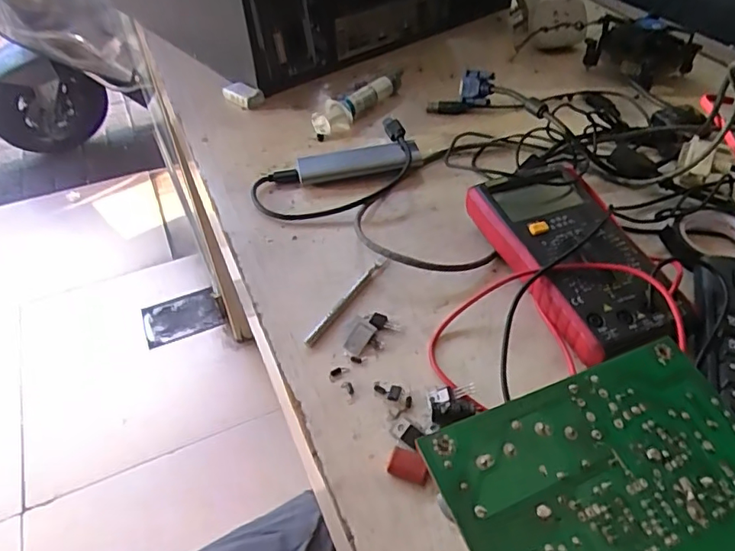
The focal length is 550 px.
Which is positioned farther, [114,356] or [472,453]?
[114,356]

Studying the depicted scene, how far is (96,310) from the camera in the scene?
1.32m

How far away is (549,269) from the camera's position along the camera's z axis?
33.6 centimetres

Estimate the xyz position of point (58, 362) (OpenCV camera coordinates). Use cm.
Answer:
(-66.1, 18.6, 124.6)

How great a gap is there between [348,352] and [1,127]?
1.62 metres

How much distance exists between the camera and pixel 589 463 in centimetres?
16.5

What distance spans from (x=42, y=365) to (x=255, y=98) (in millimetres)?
994

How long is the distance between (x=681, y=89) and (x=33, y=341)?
1.34 meters

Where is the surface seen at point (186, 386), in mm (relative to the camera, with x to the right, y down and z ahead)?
(-384, 237, 1216)

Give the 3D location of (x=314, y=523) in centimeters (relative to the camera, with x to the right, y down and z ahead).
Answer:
(-5.2, 24.9, 56.0)

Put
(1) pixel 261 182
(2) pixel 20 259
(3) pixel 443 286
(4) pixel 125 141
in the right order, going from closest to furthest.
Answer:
1. (3) pixel 443 286
2. (1) pixel 261 182
3. (2) pixel 20 259
4. (4) pixel 125 141

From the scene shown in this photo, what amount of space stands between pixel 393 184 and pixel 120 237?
4.121 feet

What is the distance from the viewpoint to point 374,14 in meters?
0.57

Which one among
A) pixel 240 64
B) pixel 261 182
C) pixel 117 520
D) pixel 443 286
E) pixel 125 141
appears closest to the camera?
pixel 443 286

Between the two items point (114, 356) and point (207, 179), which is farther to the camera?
point (114, 356)

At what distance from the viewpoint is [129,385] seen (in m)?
1.22

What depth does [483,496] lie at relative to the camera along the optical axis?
0.16 m

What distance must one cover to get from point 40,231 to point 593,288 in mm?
1537

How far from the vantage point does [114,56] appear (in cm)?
136.4

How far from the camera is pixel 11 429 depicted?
118.8 cm

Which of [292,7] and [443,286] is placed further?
[292,7]

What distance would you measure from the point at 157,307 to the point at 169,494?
1.379 ft

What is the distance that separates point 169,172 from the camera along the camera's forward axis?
5.000 feet
